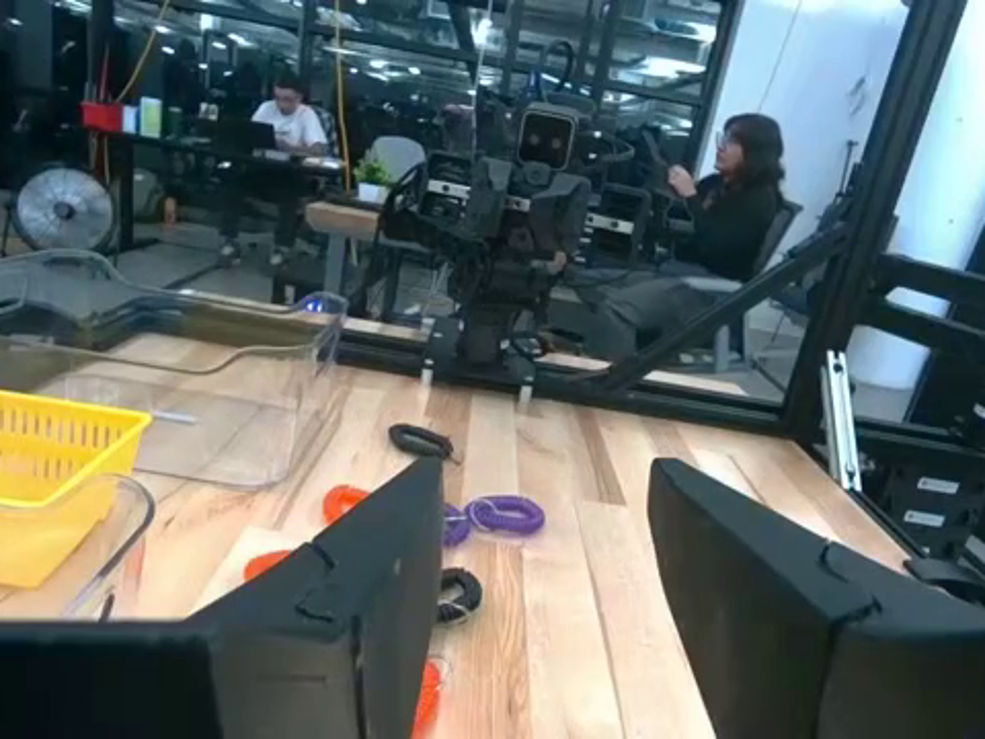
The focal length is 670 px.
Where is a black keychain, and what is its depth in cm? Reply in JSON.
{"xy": [419, 442], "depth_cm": 57.6}
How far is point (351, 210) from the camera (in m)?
2.01
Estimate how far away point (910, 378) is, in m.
3.55
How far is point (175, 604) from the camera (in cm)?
35.1
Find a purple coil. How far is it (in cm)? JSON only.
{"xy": [507, 514], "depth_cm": 48.5}
